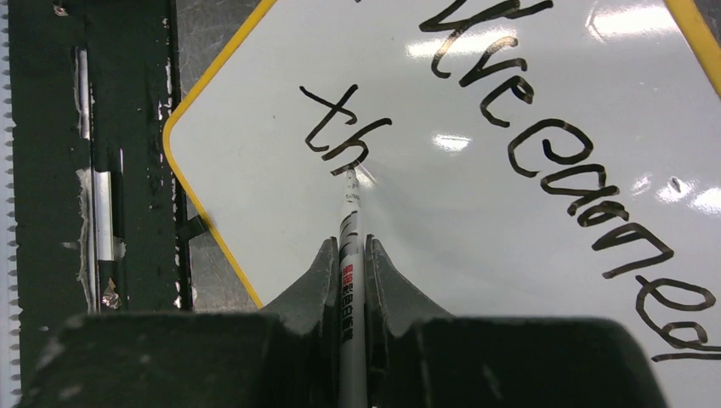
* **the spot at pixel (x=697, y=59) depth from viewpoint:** 0.126 m
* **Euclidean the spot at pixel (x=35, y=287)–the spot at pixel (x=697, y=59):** 0.403 m
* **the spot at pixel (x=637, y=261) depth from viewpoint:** 0.152 m
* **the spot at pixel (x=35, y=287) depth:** 0.272 m
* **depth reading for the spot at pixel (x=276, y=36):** 0.196 m
